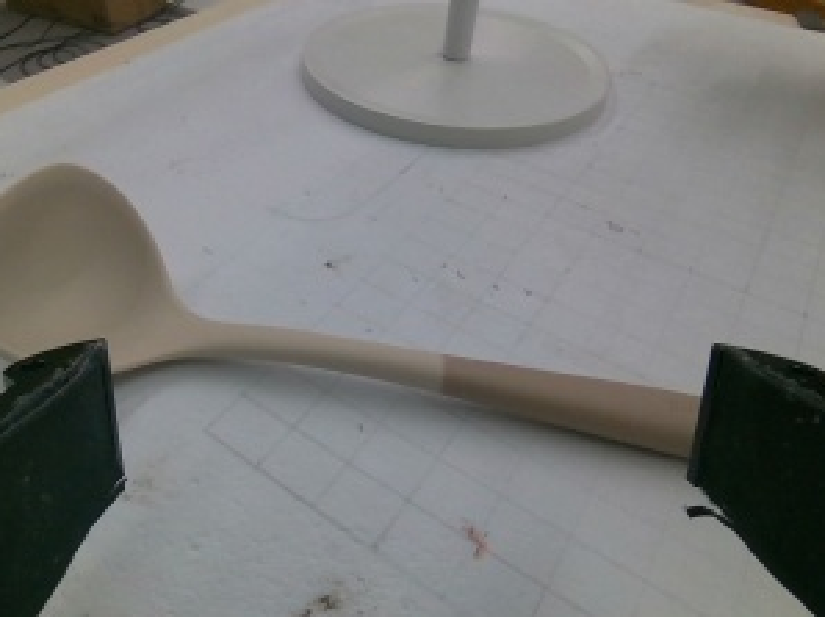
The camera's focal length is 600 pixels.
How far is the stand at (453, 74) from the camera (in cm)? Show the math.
Real span ~ 20.5 cm
Endpoints: (300, 74), (607, 74)
Span in the image = 607 - 300 = 307 px
Distance from the camera = focal length * real span / span in the image = 600 * 20.5 / 307 = 40.1 cm
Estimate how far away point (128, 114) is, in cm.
36.5
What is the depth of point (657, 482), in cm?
20.1
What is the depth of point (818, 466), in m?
0.069
